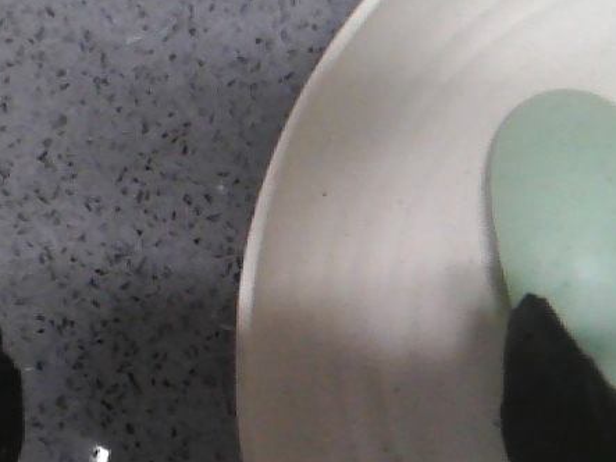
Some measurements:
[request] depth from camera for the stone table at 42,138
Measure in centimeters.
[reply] Roughly 16.8 centimeters from the viewpoint.
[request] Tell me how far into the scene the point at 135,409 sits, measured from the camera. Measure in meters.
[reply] Roughly 0.160 meters from the viewpoint.
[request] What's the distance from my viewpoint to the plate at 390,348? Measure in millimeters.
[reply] I'd say 153 millimeters.
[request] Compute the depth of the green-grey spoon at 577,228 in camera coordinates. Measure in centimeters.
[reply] It's 14.7 centimeters away.
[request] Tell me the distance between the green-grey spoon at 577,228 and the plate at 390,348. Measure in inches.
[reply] About 1.9 inches.
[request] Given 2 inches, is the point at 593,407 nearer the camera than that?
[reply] No
